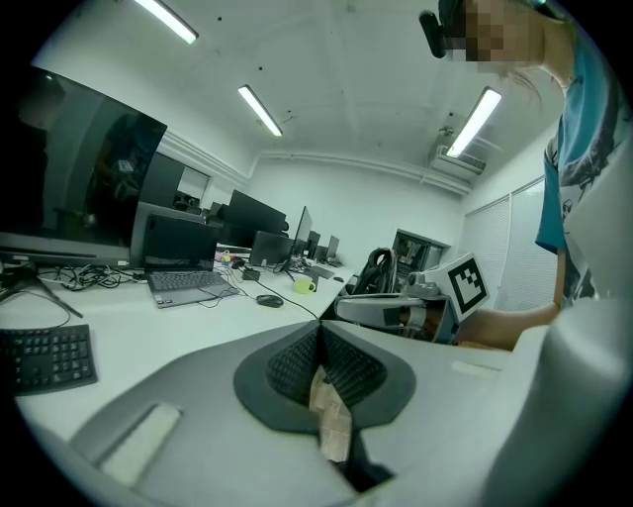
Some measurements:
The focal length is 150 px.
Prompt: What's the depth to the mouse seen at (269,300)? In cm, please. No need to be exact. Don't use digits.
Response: Fifty-five centimetres.

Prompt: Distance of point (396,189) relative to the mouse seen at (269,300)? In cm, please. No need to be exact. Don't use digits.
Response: Three hundred seven centimetres.

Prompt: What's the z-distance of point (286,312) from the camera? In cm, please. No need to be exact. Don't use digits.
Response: Fifty-five centimetres.

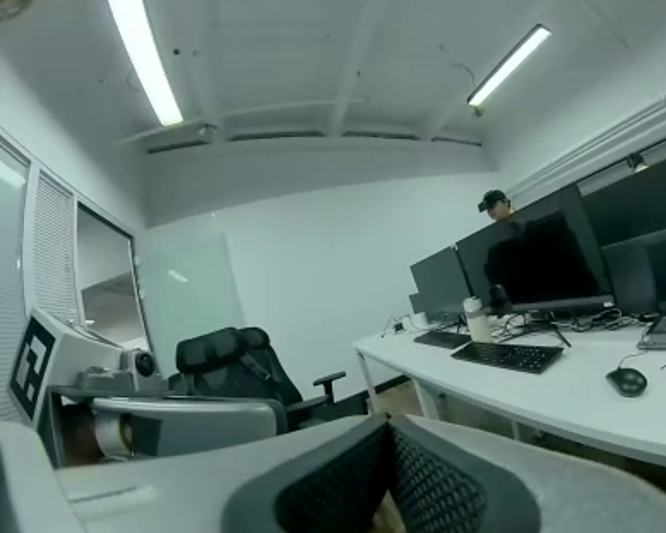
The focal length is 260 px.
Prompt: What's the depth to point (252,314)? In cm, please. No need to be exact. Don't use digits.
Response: Two hundred sixty centimetres.

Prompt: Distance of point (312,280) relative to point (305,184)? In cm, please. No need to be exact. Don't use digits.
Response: One hundred fifteen centimetres.

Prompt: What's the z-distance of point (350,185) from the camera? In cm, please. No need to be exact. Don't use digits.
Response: Three hundred seventeen centimetres.

